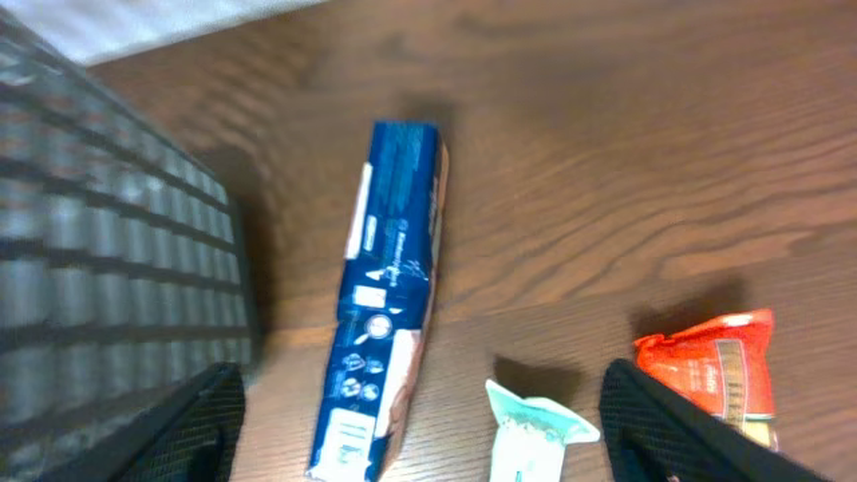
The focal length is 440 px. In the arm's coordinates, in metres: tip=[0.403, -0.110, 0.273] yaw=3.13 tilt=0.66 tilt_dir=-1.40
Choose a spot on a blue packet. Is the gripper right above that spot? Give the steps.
Blue packet: at (394, 236)
Going straight down, the gripper lands at: (471, 354)
Offset right in the picture: about -0.052 m
Offset up in the picture: about 0.086 m
Picture right, in the arm's axes = (cos(yaw), sin(yaw)) = (cos(3.13), sin(3.13)) = (-1.000, 0.012)
Picture up, in the arm's axes = (-sin(yaw), cos(yaw)) = (-0.012, -1.000)
Move = offset right * picture right + offset up * picture up = -0.052 * (-1.000, 0.012) + 0.086 * (-0.012, -1.000) = (0.051, -0.087) m
Target = tip + move = (0.403, -0.110) + (0.051, -0.087) = (0.454, -0.197) m
Distance to move = sqrt(0.051^2 + (-0.087)^2) = 0.101 m
Lined up (within 0.02 m)? 0.101 >= 0.02, so no
